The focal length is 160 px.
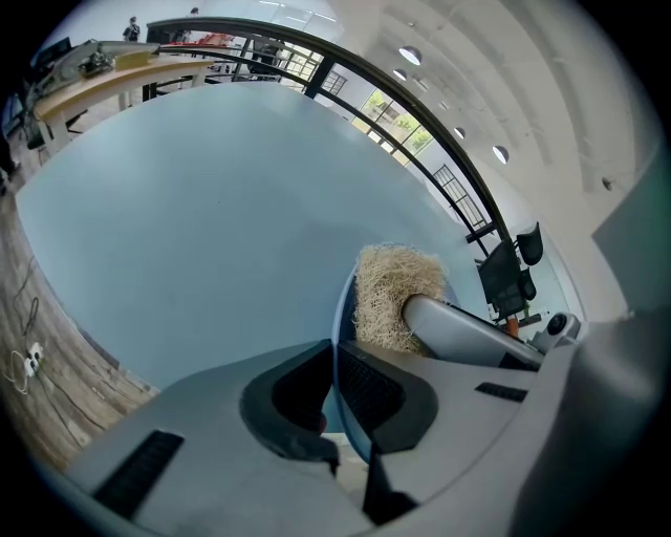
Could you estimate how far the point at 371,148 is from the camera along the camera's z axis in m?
0.466

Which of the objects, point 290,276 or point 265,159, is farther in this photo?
point 265,159

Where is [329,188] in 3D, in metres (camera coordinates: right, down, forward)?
(-0.005, -0.112, 0.222)

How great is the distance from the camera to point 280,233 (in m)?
0.144

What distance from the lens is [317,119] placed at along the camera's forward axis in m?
0.350

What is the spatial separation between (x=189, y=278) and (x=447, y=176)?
7841 mm

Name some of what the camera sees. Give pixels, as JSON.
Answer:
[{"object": "sponge", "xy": [394, 296]}]

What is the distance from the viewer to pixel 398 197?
14.45 inches

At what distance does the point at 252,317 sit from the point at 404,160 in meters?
8.220

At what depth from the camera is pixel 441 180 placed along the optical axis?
535.7cm

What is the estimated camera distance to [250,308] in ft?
0.335

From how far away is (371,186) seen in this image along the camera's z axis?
308 millimetres

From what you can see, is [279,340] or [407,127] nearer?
[279,340]

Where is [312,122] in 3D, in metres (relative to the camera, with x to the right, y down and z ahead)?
(-0.052, -0.361, 0.322)

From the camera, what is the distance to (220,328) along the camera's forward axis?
86 mm

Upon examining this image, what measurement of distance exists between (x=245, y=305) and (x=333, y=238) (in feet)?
0.379

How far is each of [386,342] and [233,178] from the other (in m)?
0.209

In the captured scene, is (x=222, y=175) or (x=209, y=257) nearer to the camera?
(x=209, y=257)
